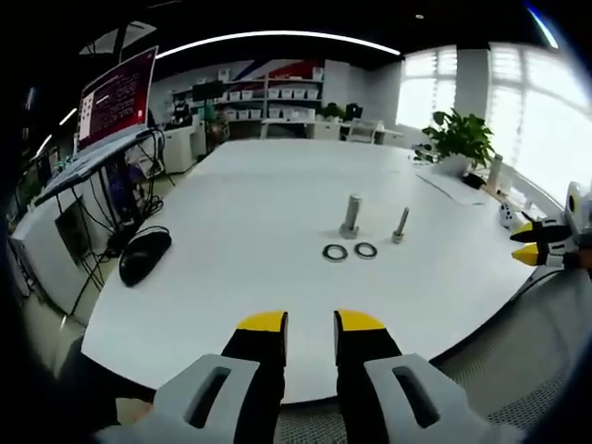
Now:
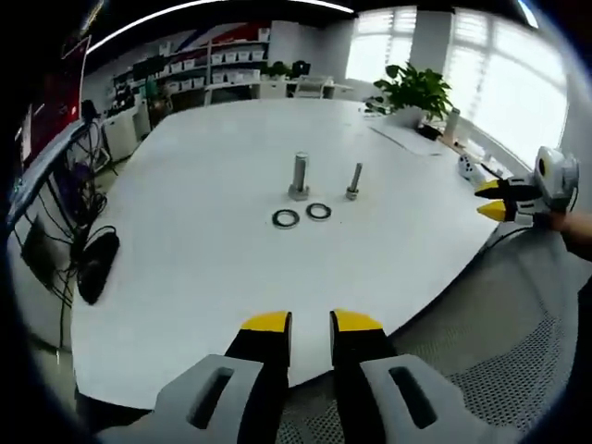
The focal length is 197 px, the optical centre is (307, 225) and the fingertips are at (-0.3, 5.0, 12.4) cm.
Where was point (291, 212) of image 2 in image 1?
[340, 248]
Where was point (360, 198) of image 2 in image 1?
[404, 242]
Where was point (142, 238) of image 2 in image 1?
[193, 243]
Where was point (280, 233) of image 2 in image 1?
[328, 265]
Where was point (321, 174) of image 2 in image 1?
[371, 216]
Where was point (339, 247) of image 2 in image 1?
[381, 284]
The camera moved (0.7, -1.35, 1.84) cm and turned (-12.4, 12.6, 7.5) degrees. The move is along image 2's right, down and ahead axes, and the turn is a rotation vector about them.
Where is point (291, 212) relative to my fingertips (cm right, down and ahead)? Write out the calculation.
Match in image 1: (340, 248)
Lens distortion: small
Corrected for the turn = (340, 248) rotated by (12.4, -12.6, -7.5) degrees = (296, 204)
Parallax in y = 204 - 212 = -8 px, too small to triangulate
Estimated depth ≈ 26.7 cm
Right of the camera = (x - centre x) × depth / focal length = (291 - 307) × 26.7 / 197 = -2.2 cm
Down from the camera = (y - centre y) × depth / focal length = (212 - 225) × 26.7 / 197 = -1.8 cm
Offset = (right, down, depth) - fingertips = (-2.2, -1.8, 26.7) - (-0.3, 5.0, 12.4) = (-1.9, -6.8, 14.3) cm
Between the fingers? no
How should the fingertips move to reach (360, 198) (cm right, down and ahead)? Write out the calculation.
Match in image 1: (404, 242)
Lens distortion: small
Corrected for the turn = (404, 242) rotated by (12.4, -12.6, -7.5) degrees = (354, 190)
Parallax in y = 190 - 198 = -8 px, too small to triangulate
Estimated depth ≈ 30.8 cm
Right of the camera ≈ 8.5 cm
Down from the camera ≈ -4.3 cm
Offset = (right, down, depth) - fingertips = (8.5, -4.3, 30.8) - (-0.3, 5.0, 12.4) = (8.8, -9.3, 18.4) cm
Between the fingers? no
